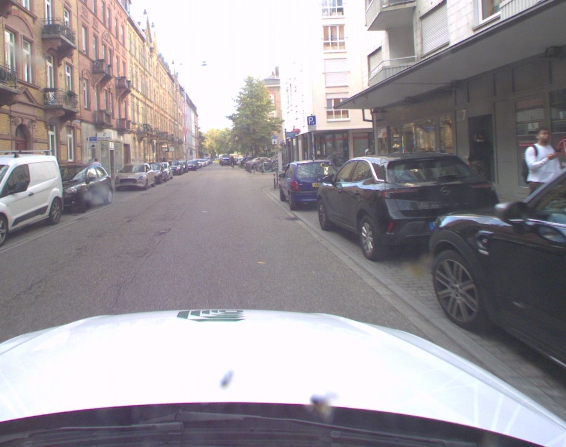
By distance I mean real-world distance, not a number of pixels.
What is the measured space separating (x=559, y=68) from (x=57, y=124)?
20841 mm

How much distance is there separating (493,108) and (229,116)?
4656 cm

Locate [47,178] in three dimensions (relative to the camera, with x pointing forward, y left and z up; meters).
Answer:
(9.16, 5.86, 1.04)

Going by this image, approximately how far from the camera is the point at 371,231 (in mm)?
6165

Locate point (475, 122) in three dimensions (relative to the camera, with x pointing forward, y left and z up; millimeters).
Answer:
(13020, -5530, 3046)

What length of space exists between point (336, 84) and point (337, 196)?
90.3ft

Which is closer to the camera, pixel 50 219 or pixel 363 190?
pixel 363 190

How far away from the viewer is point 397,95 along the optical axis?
1571 cm

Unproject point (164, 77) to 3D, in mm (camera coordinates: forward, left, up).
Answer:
(58232, 18330, 22168)

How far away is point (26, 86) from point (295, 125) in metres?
28.4

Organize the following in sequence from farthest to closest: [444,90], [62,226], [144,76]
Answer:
[144,76] > [444,90] > [62,226]

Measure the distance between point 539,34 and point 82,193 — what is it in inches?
465

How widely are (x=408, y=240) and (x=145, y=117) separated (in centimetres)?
4317

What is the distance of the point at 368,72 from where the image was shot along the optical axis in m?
19.2

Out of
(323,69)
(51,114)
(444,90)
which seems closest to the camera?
(444,90)

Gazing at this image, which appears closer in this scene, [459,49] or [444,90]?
[459,49]

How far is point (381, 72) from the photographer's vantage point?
14969 mm

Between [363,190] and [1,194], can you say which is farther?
[1,194]

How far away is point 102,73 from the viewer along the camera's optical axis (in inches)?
993

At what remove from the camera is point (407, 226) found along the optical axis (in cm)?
590

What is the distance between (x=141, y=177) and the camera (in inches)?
817

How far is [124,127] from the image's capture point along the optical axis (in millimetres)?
31603

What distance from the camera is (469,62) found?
10716mm
